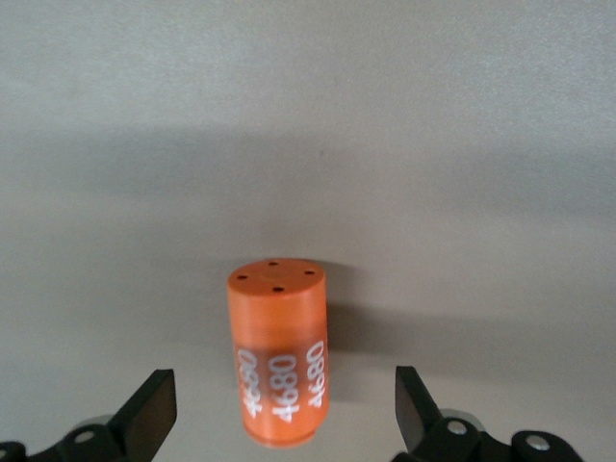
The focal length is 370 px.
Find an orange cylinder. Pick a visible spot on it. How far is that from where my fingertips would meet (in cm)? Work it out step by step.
Where the fingertips would meet: at (287, 376), depth: about 16.4 cm
Orange cylinder: at (280, 361), depth: about 15.9 cm
Forward = object depth - fingertip depth = 15.9 - 16.4 = -0.5 cm
Right of the fingertips: about -0.3 cm
Down from the fingertips: about -0.9 cm
Total distance = sqrt(forward^2 + right^2 + down^2) = sqrt((-0.5)^2 + (-0.3)^2 + (-0.9)^2) = 1.1 cm
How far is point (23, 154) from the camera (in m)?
0.19
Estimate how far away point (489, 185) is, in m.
0.16
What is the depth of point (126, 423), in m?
0.11
